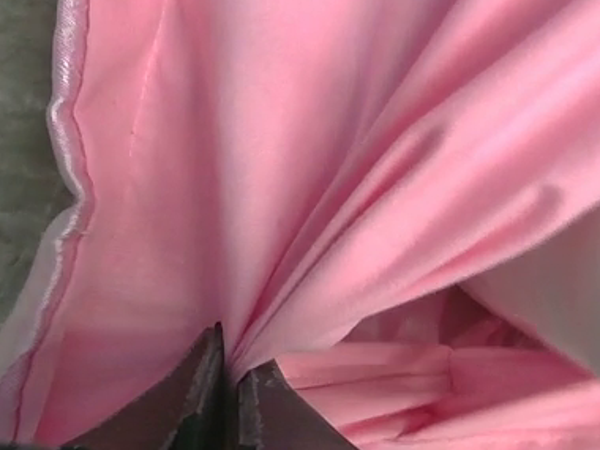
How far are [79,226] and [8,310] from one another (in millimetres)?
52

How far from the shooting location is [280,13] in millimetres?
158

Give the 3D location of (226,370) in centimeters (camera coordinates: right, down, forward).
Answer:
(-1.4, 2.8, 11.7)

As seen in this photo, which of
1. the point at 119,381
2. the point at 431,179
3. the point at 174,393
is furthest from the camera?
the point at 119,381

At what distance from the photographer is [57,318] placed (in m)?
0.191

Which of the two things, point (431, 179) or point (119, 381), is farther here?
point (119, 381)

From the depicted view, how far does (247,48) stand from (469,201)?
0.220ft

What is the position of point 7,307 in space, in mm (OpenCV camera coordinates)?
(-105, 29, 212)

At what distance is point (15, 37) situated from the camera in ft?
0.649

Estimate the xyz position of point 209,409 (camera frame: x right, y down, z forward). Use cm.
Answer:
(-1.4, 2.8, 9.2)

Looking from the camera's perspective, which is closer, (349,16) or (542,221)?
(542,221)

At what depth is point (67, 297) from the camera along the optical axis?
0.629ft

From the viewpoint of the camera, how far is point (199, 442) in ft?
0.267

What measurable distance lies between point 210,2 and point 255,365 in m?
0.101

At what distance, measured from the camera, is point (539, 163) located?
138mm

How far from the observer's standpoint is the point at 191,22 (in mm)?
176

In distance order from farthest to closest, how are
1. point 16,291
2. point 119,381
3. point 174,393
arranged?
point 16,291 > point 119,381 > point 174,393

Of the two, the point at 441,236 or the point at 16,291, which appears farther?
the point at 16,291

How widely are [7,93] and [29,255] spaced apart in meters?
0.056

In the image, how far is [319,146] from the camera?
0.521 ft

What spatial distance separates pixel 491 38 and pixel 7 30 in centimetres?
14.7

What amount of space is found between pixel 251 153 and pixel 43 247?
85 mm

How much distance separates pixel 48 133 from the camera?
211mm
